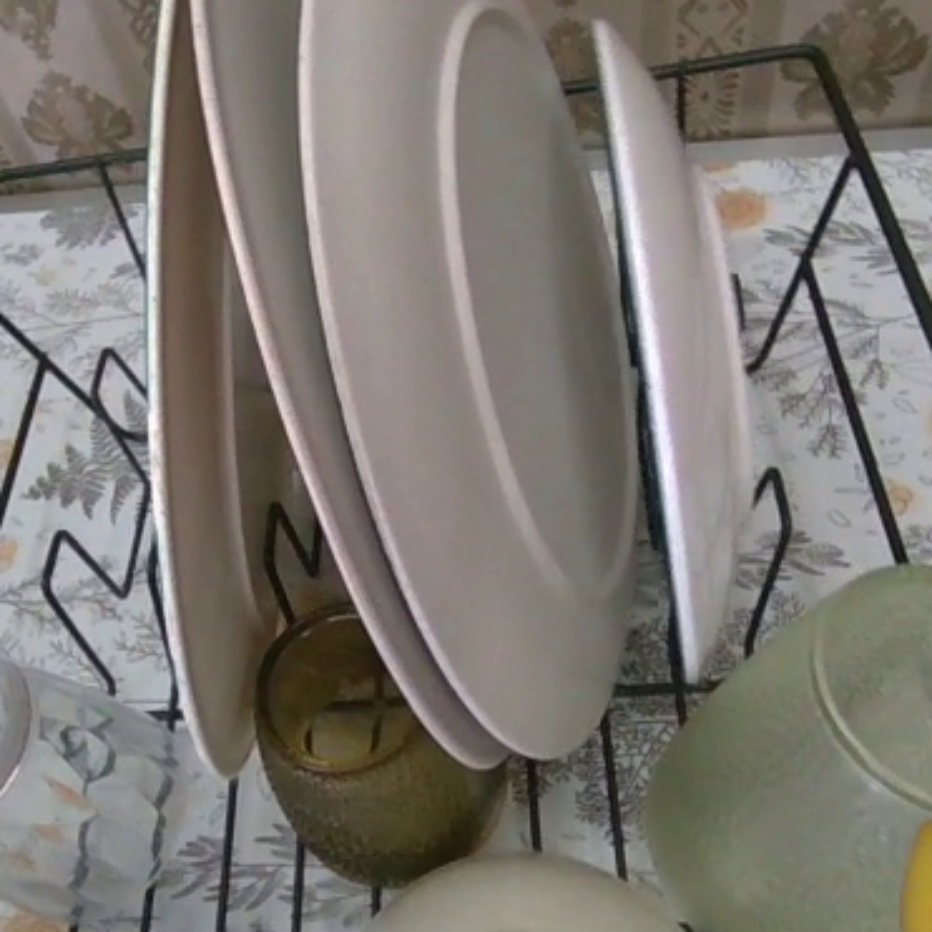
Scanning the photo from its left edge to its right, does the centre come before or after the pale green tumbler?
=> before
Of the pale green tumbler or the amber cup, which would a left-moving sweep hit last?
=> the amber cup
